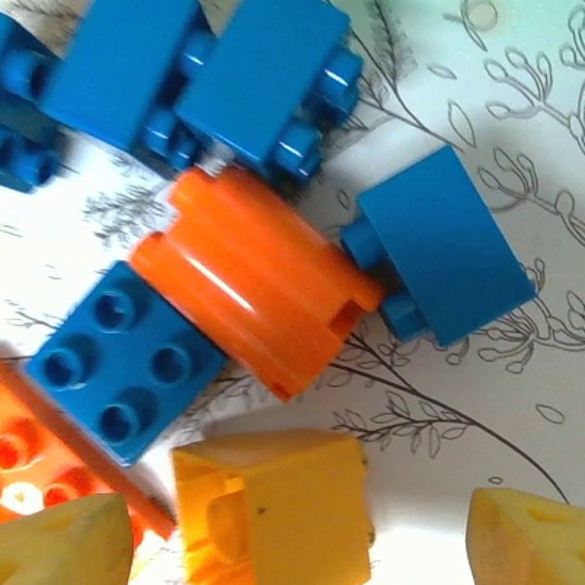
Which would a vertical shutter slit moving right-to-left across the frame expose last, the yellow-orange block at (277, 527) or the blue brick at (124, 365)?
the blue brick
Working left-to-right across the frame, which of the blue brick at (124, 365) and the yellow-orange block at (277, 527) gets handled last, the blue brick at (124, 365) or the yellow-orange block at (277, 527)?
the yellow-orange block
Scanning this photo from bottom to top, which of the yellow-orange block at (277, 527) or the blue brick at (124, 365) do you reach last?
the blue brick
